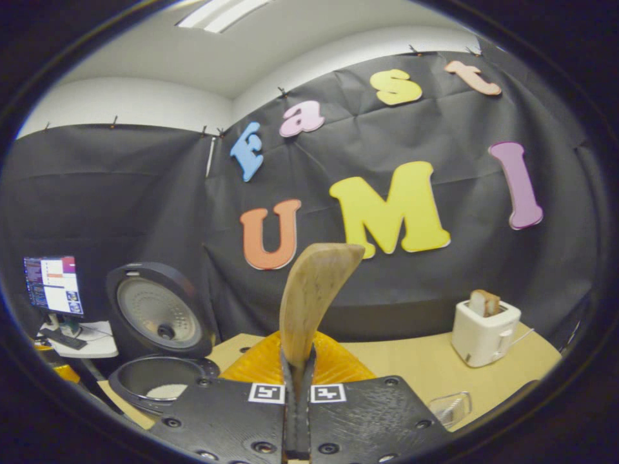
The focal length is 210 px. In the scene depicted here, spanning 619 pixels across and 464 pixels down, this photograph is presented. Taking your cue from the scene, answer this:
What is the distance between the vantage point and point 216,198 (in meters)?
1.14

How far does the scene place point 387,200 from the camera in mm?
650

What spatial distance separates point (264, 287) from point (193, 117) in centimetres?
167.8

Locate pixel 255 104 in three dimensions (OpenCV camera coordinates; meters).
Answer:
(-0.434, -1.261, 1.483)

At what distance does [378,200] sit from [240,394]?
2.269 feet

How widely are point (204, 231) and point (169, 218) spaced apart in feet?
0.74

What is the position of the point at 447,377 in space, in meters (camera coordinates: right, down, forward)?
(0.363, 0.396, 0.316)

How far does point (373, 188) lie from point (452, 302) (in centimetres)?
49.5

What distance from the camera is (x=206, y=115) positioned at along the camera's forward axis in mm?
1475

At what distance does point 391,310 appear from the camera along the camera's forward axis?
2.027 ft

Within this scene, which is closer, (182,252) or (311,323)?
(311,323)

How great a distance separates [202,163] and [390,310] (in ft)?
4.53

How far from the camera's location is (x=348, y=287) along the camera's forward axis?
2.301ft

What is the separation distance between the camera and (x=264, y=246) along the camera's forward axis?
3.030 ft

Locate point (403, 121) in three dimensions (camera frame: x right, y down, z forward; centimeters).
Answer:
(33.9, -45.5, 61.4)

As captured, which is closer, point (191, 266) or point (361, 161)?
point (361, 161)

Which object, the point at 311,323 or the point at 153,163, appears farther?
the point at 153,163

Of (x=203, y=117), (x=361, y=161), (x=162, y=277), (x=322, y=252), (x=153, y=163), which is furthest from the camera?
(x=203, y=117)

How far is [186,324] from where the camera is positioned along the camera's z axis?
0.31 meters

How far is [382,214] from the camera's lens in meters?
0.66

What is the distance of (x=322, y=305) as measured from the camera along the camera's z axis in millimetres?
95

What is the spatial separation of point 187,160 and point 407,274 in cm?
136.3

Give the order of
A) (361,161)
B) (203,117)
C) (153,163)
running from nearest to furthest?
(361,161) → (153,163) → (203,117)
